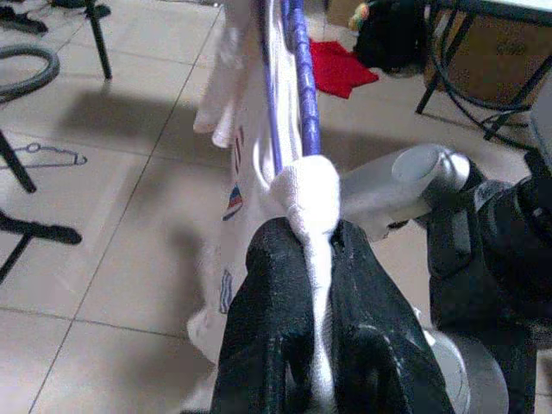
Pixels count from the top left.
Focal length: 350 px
- closer to camera: the surface at [354, 325] or the surface at [15, 346]?
= surface at [354, 325]
- Tell me the distance from the viewpoint to the surface at [272, 244]. Give it in cm. Leave out the unit.
= 7.3
- The surface at [283, 304] — depth (cm)? Leave out the unit.
= 6.2
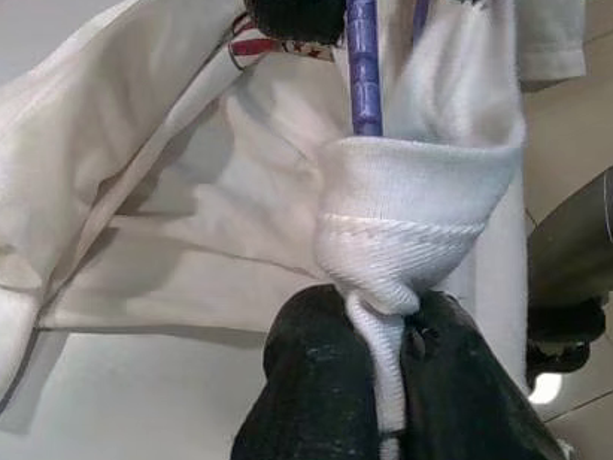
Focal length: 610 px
- closer to camera: the surface at [349, 229] or the surface at [206, 64]?
= surface at [349, 229]
- Tell me the distance from the viewpoint to the surface at [96, 281]. Give it in cm. Leave out the unit.
= 24.3
- The surface at [272, 202] — depth (cm)? Leave out the unit.
= 24.5
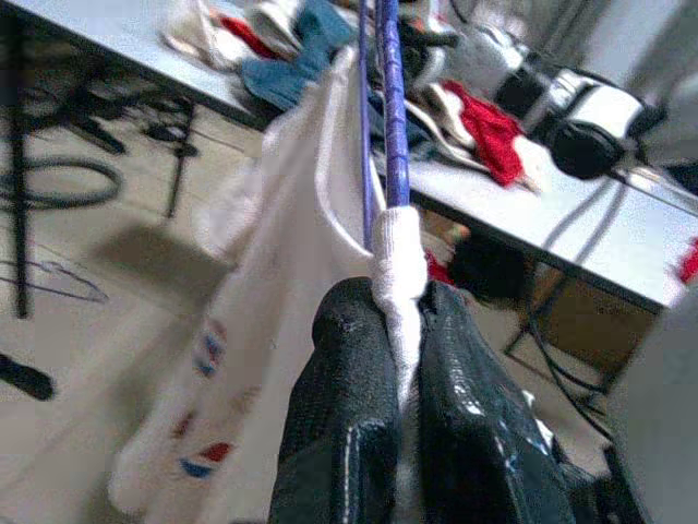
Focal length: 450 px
- closer to camera: the surface at [240, 25] or the surface at [444, 334]?
= surface at [444, 334]
- Tell me the distance from the viewpoint to the surface at [369, 374]. Give it in cm. Leave out the unit.
= 6.4
- The surface at [431, 46] — depth (cm)? Leave out the unit.
= 39.0
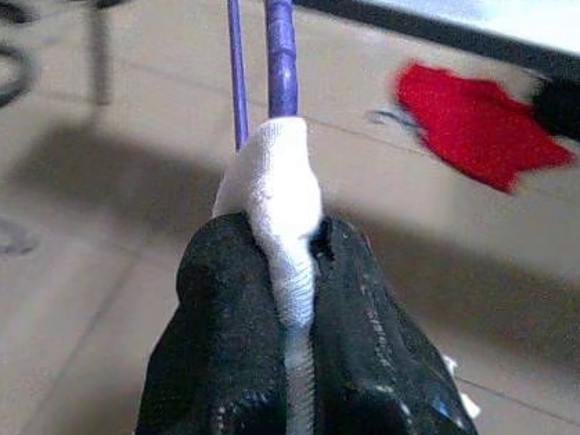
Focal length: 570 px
- Tell me the distance from the viewpoint to the surface at [310, 410]. Give it in cm. Leave out the unit.
= 6.7
- The surface at [254, 197] — depth (cm)? Leave out the unit.
= 8.0
